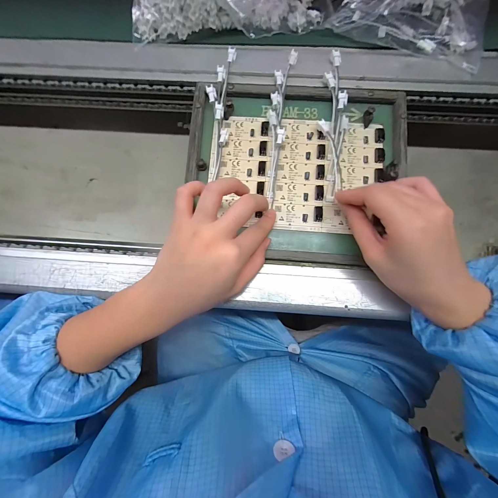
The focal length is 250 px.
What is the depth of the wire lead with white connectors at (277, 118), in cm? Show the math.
Edge pixels: (293, 48), (269, 206)
True span: about 17.8 cm
Apparent span = sqrt((293 - 269)^2 + (206 - 48)^2) = 160 px
Depth = focal length * true span / apparent span = 250 * 17.8 / 160 = 27.8 cm
